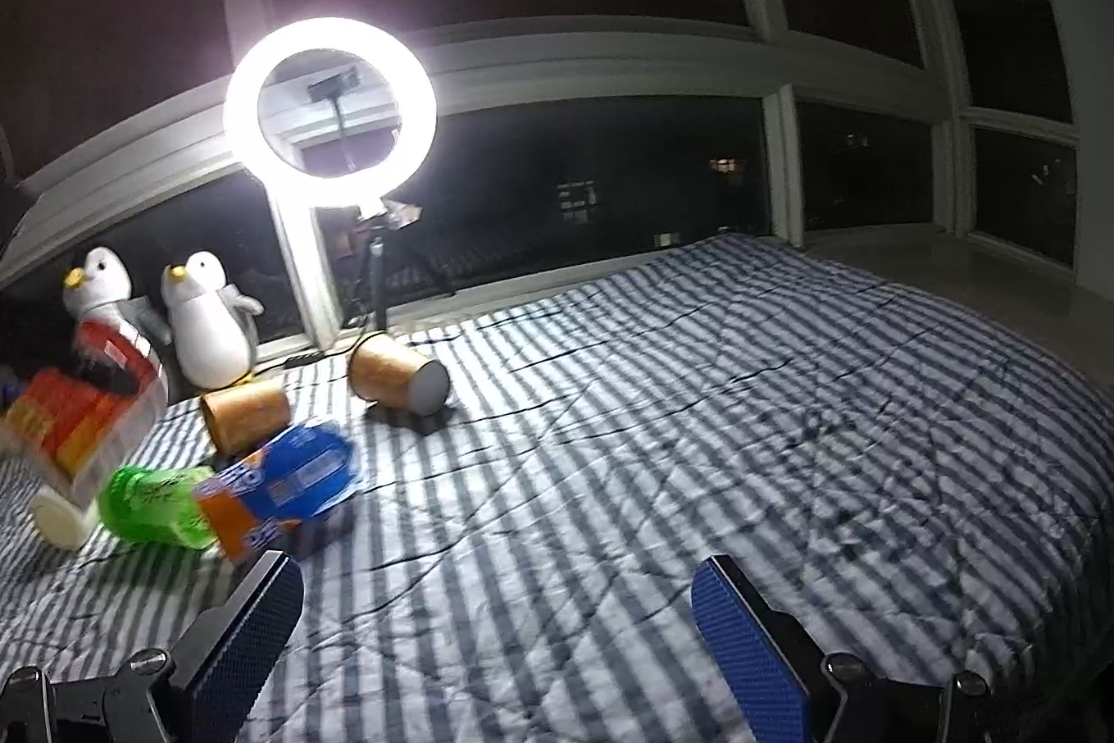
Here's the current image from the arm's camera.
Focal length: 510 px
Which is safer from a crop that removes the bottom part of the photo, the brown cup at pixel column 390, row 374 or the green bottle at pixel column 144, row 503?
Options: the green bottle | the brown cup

the brown cup

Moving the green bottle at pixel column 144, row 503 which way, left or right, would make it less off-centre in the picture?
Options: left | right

right

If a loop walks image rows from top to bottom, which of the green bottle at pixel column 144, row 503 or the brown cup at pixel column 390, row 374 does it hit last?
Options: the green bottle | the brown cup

the green bottle

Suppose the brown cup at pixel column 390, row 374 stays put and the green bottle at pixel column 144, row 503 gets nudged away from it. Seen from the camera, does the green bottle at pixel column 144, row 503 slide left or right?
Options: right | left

left

